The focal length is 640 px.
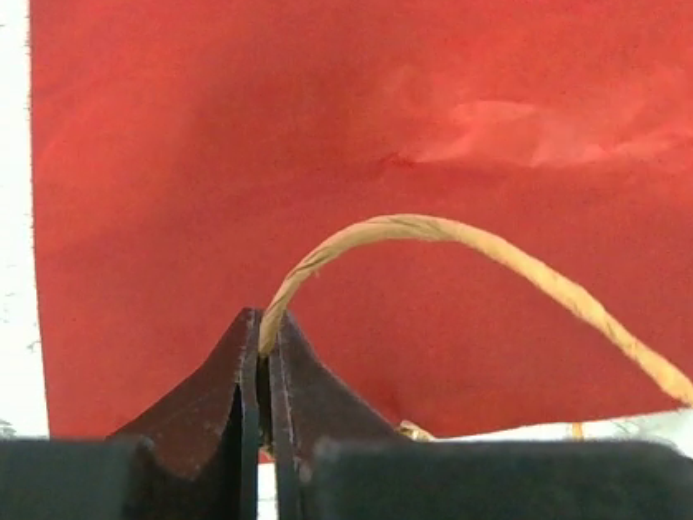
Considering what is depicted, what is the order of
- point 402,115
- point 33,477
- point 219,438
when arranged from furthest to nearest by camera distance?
point 402,115 > point 219,438 > point 33,477

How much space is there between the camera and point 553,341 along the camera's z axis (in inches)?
13.14

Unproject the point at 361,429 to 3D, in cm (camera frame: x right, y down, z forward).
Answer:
(0.2, 2.2, 8.4)

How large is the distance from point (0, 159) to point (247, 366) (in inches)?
12.16

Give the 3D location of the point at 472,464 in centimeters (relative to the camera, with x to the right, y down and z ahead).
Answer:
(0.7, 1.1, 3.5)

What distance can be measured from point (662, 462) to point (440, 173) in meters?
0.30

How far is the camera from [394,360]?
32.7 cm

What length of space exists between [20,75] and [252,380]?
0.32m

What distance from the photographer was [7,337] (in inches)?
13.62

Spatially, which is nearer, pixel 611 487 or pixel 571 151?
pixel 611 487

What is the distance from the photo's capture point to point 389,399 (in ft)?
1.07

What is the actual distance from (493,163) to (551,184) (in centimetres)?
3.1

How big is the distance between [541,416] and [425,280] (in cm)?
8.9

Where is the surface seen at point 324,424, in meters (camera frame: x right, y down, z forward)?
(-0.003, 0.022, 0.085)

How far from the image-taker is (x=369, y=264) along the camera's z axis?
32.6cm

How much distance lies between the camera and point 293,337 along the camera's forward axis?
0.13 metres

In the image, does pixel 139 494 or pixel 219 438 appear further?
pixel 219 438

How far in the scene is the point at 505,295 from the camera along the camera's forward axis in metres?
0.33

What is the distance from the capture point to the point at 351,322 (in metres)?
0.32

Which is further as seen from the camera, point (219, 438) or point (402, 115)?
point (402, 115)

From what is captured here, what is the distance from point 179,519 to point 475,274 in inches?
11.62

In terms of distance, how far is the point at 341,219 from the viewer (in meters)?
0.33

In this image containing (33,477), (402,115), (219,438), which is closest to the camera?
(33,477)
